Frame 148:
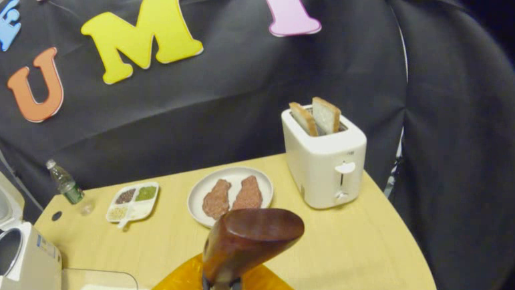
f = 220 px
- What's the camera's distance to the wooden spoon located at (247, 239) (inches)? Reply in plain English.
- Somewhere near 2.4 in.
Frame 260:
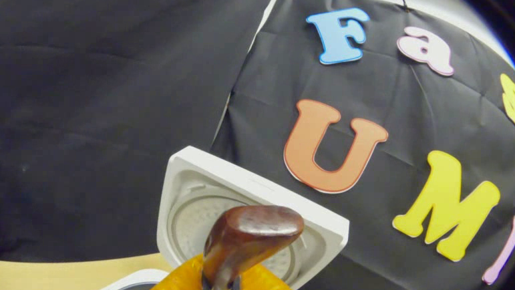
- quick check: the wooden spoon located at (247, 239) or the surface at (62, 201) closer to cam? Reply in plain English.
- The wooden spoon located at (247, 239), it seems.
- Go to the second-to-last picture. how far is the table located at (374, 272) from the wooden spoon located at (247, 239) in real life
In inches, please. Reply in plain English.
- I get 13.8 in.
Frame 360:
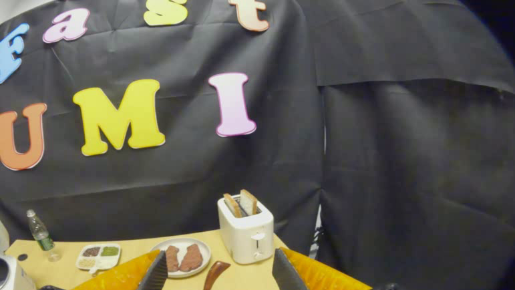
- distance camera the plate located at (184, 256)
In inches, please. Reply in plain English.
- I'd say 21.6 in.
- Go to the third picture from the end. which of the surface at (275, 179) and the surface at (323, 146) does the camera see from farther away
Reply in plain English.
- That would be the surface at (275, 179).
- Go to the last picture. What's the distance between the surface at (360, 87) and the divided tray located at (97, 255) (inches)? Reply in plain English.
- They're about 47.7 in apart.
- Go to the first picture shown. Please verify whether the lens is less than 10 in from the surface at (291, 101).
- no
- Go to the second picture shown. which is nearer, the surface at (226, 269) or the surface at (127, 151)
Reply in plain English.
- The surface at (226, 269) sits closer.
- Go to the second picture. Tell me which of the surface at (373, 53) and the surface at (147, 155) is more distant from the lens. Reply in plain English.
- The surface at (147, 155), by depth.
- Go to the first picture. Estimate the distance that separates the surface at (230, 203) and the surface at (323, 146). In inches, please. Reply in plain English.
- approx 10.1 in
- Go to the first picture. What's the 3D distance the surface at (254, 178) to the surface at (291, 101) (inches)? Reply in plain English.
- I'd say 13.0 in.
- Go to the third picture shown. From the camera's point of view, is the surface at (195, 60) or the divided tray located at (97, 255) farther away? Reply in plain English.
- the surface at (195, 60)
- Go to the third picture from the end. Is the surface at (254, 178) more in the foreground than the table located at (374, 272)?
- no
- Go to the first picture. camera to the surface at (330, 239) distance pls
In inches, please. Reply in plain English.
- The camera is 13.7 in from the surface at (330, 239).
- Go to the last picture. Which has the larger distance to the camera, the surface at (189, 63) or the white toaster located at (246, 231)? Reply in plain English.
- The surface at (189, 63) sits farther back.
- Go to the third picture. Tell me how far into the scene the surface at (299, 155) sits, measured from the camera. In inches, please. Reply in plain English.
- About 39.6 in.
